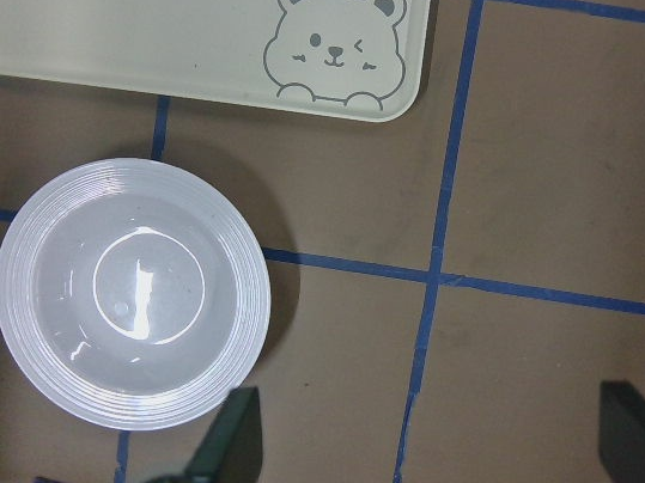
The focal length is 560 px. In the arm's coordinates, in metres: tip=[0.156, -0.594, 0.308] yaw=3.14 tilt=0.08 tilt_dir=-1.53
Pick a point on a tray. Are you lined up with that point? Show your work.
Tray: pixel (288, 10)
Spot straight below the gripper: (404, 257)
Gap right in the picture ≈ -0.089 m
Gap up in the picture ≈ 0.205 m
Picture right, in the arm's axes = (cos(yaw), sin(yaw)) = (cos(3.14), sin(3.14)) = (-1.000, 0.002)
Picture up, in the arm's axes = (-sin(yaw), cos(yaw)) = (-0.002, -1.000)
Move = gap right × picture right + gap up × picture up = -0.089 × (-1.000, 0.002) + 0.205 × (-0.002, -1.000) = (0.089, -0.205) m
New position = tip + move = (0.156, -0.594) + (0.089, -0.205) = (0.245, -0.799) m
Length of the move = √(0.089² + (-0.205)²) = 0.223 m
Lined up (within 0.02 m)? 0.223 ≥ 0.02, so no
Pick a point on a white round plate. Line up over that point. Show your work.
White round plate: pixel (137, 297)
Spot straight below the gripper: (404, 257)
Gap right in the picture ≈ -0.226 m
Gap up in the picture ≈ -0.028 m
Picture right, in the arm's axes = (cos(yaw), sin(yaw)) = (cos(3.14), sin(3.14)) = (-1.000, 0.002)
Picture up, in the arm's axes = (-sin(yaw), cos(yaw)) = (-0.002, -1.000)
Move = gap right × picture right + gap up × picture up = -0.226 × (-1.000, 0.002) + (-0.028) × (-0.002, -1.000) = (0.226, 0.028) m
New position = tip + move = (0.156, -0.594) + (0.226, 0.028) = (0.382, -0.566) m
Length of the move = √(0.226² + 0.028²) = 0.228 m
Lined up already (within 0.02 m)? 0.228 ≥ 0.02, so no
